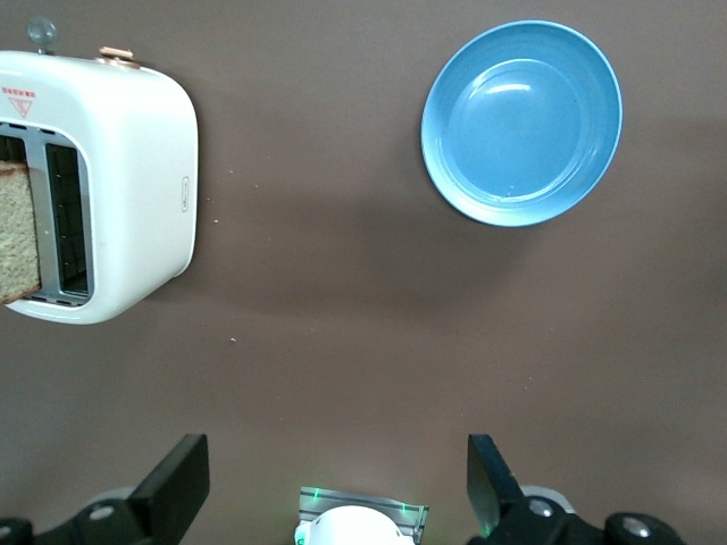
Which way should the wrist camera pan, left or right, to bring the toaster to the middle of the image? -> left
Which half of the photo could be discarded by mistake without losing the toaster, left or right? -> right
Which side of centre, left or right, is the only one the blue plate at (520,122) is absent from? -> left
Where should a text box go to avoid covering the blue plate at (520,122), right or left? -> left
